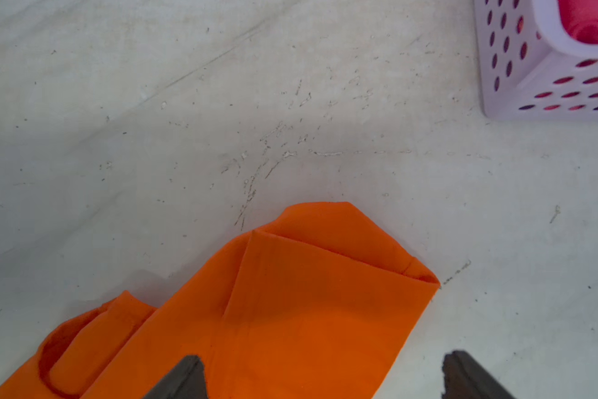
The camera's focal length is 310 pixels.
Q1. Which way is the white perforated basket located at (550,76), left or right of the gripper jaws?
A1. Easy: right.

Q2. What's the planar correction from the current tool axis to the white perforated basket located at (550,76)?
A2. It's 11.1cm to the right and 6.9cm up in the gripper's frame.

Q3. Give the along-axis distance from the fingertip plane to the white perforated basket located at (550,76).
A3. Close to 9.8cm.

